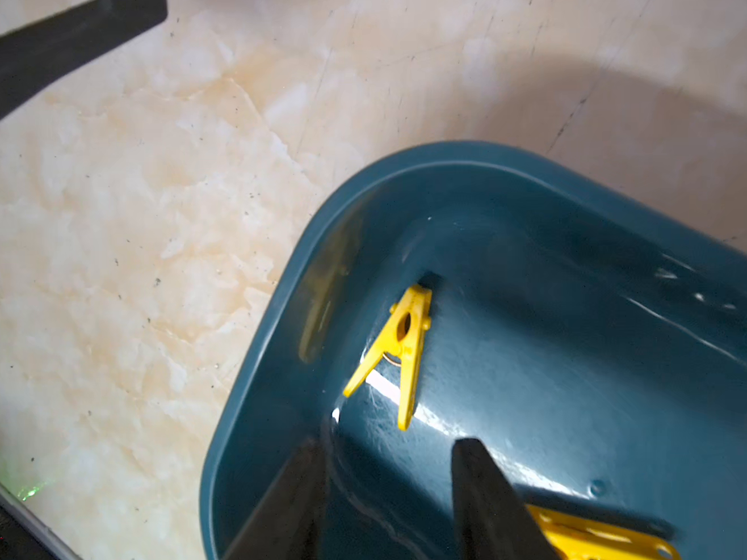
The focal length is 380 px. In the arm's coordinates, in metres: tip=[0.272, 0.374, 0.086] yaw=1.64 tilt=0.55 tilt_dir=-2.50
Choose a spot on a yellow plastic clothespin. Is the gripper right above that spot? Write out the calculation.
Yellow plastic clothespin: pixel (586, 542)
Where the gripper would land: (435, 382)
Offset right in the picture ~ 0.057 m
Offset up in the picture ~ -0.045 m
Picture right, in the arm's axes = (cos(yaw), sin(yaw)) = (cos(1.64), sin(1.64)) = (-0.069, 0.998)
Picture up, in the arm's axes = (-sin(yaw), cos(yaw)) = (-0.998, -0.069)
Move = offset right * picture right + offset up * picture up = 0.057 * (-0.069, 0.998) + (-0.045) * (-0.998, -0.069) = (0.041, 0.060) m
New position = tip + move = (0.272, 0.374) + (0.041, 0.060) = (0.313, 0.434) m
Length of the move = sqrt(0.041**2 + 0.060**2) = 0.073 m
Lined up (within 0.02 m)? 0.073 >= 0.02, so no
